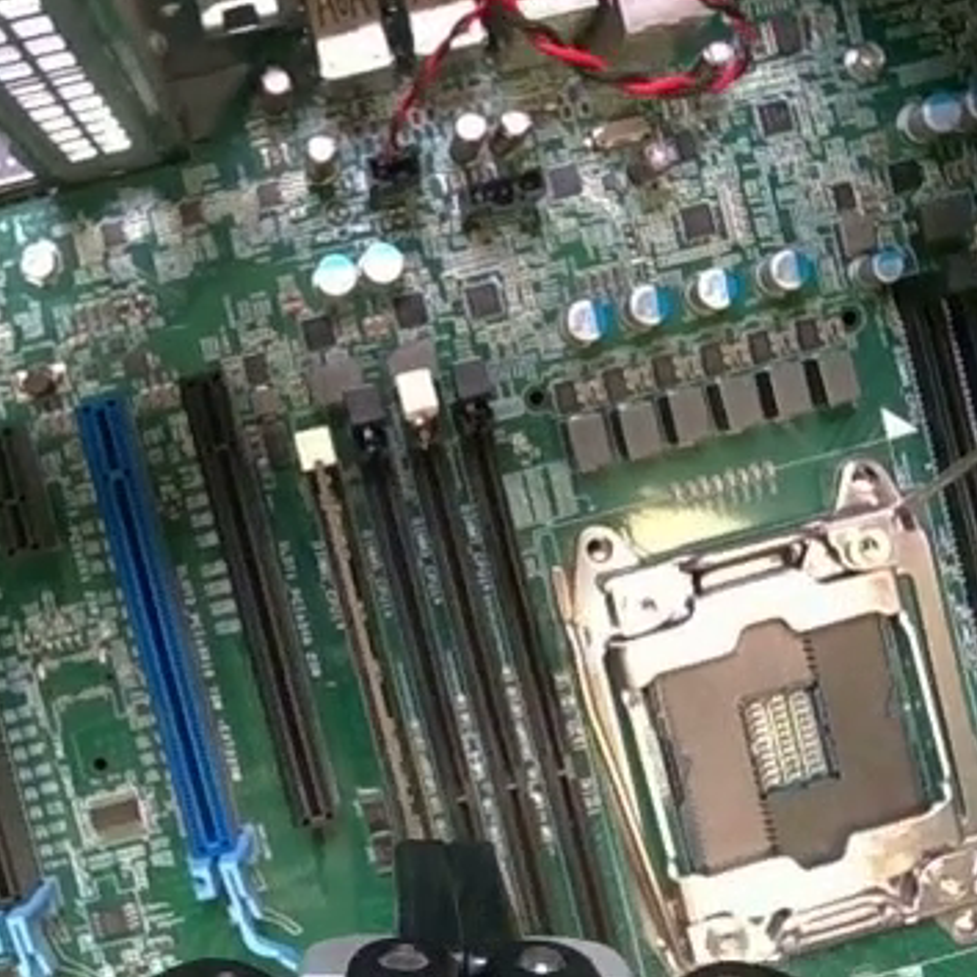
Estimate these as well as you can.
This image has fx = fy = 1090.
Question: Is a finger opening of 6 centimetres too small for the socket? Return a boolean.
Answer: true

Question: Could you work out how the socket at (776, 727) must move to reach the ram at (357, 649), in terms of the camera's left/right, up/down and forward/back? In cm, please.
Answer: 8.6 left, 1.7 up, 0.6 back

